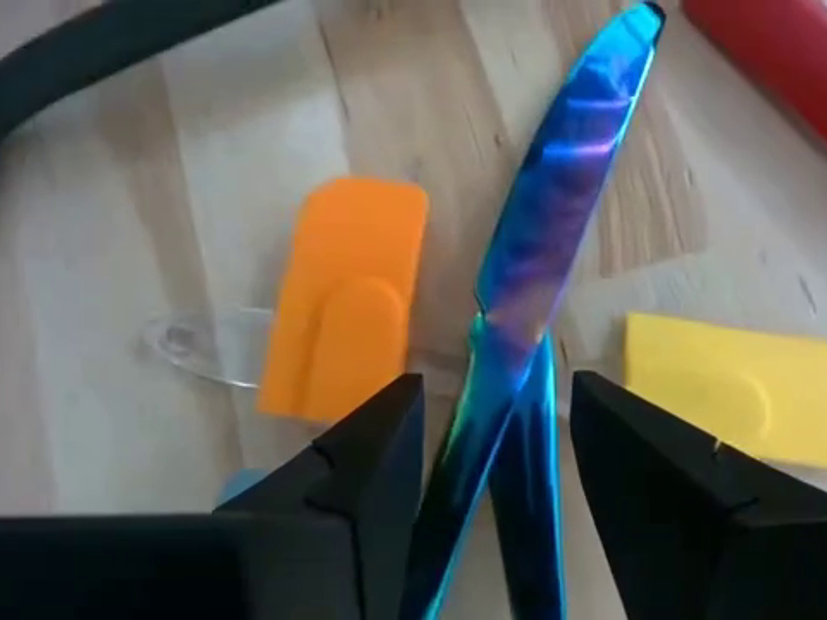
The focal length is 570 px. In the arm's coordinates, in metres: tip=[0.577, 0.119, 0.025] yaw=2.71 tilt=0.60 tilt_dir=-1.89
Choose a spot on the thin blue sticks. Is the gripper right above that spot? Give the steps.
Thin blue sticks: pixel (555, 190)
Going straight down, the gripper lands at: (513, 410)
Offset right in the image ≈ 0.010 m
Offset up in the image ≈ 0.050 m
Image right, in the arm's axes = (cos(yaw), sin(yaw)) = (cos(2.71), sin(2.71)) = (-0.908, 0.418)
Image up, in the arm's axes = (-sin(yaw), cos(yaw)) = (-0.418, -0.908)
Move = offset right × image right + offset up × image up = 0.010 × (-0.908, 0.418) + 0.050 × (-0.418, -0.908) = (-0.030, -0.041) m
Target = tip + move = (0.577, 0.119) + (-0.030, -0.041) = (0.547, 0.078) m
Length of the move = √((-0.030)² + (-0.041)²) = 0.051 m
Lined up (within 0.02 m)? 0.051 ≥ 0.02, so no
